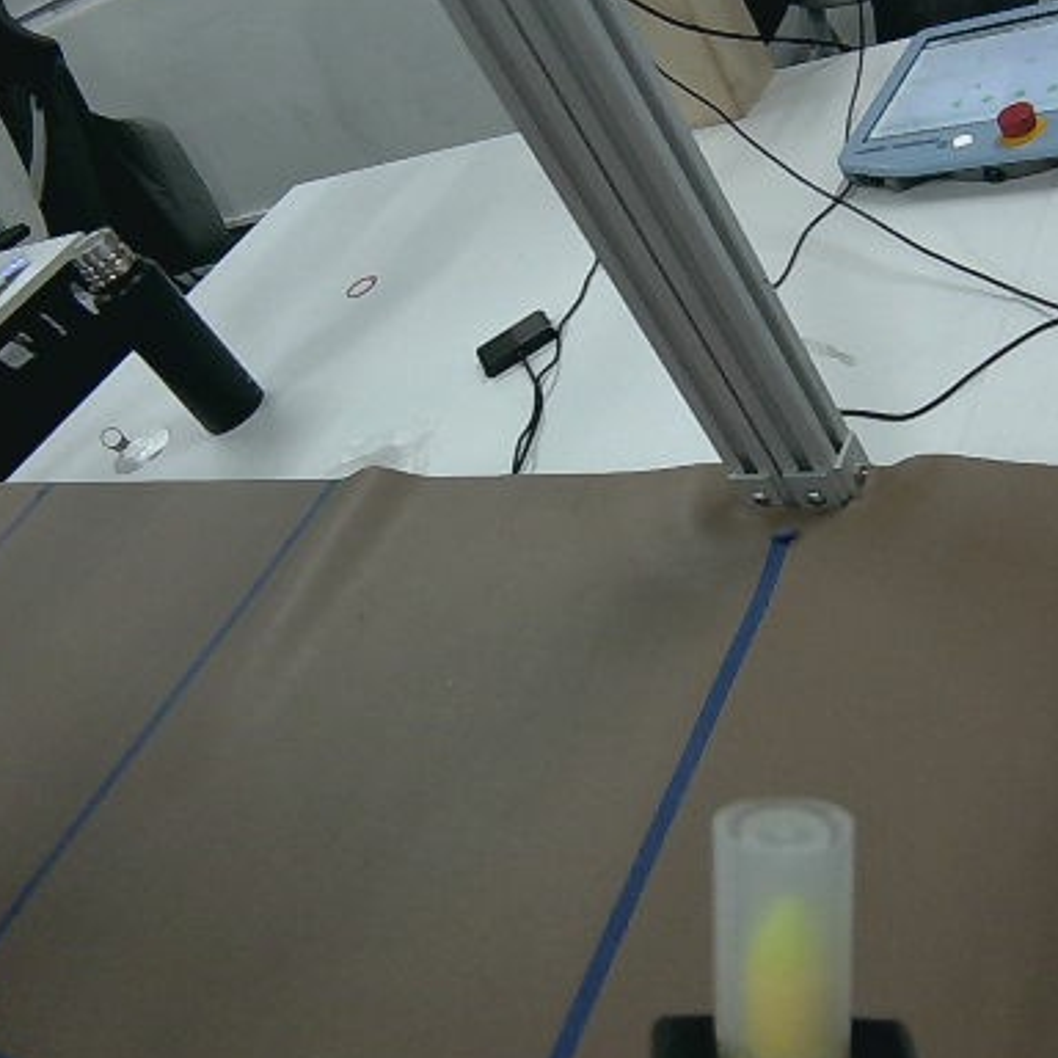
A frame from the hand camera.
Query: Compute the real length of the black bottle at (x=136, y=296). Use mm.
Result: 232 mm
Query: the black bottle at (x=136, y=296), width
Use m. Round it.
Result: 0.07 m
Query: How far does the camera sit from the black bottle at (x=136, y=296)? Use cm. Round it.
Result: 122 cm
